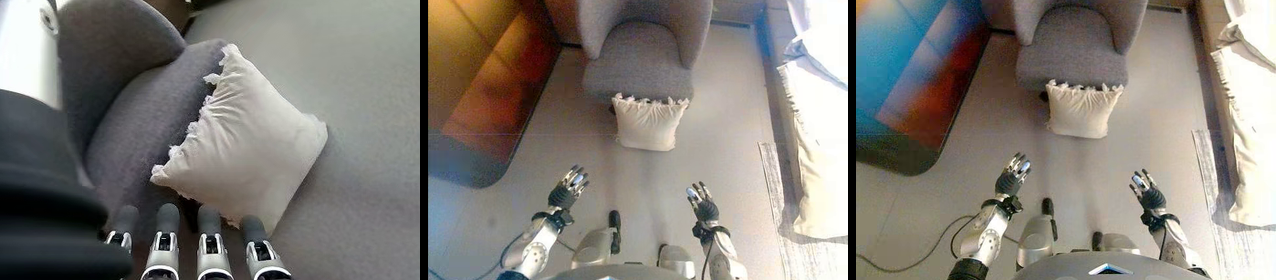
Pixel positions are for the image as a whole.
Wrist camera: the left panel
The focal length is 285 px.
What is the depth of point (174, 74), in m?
0.942
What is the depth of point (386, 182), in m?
0.734
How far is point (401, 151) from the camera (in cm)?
74.8
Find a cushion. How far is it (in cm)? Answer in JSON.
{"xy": [245, 153], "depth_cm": 73.5}
